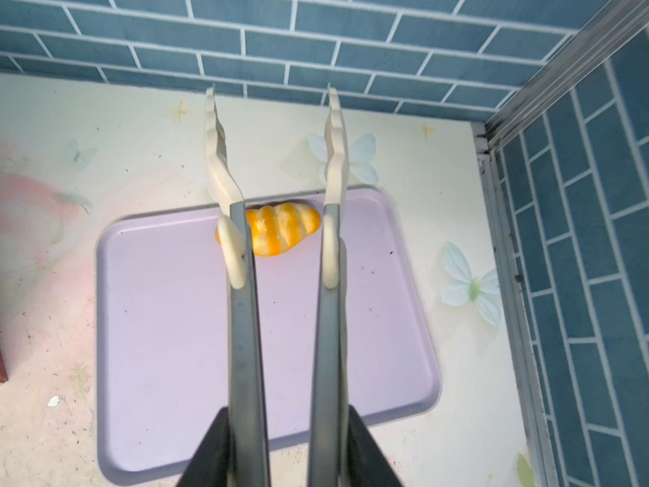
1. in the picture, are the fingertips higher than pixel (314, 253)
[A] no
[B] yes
A
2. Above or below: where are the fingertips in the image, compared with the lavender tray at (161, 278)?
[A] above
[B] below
B
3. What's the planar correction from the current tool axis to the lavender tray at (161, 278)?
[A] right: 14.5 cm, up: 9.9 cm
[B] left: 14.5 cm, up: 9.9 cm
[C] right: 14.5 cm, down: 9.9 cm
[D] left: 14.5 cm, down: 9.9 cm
D
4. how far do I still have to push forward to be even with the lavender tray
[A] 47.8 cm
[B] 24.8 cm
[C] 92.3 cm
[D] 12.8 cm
B
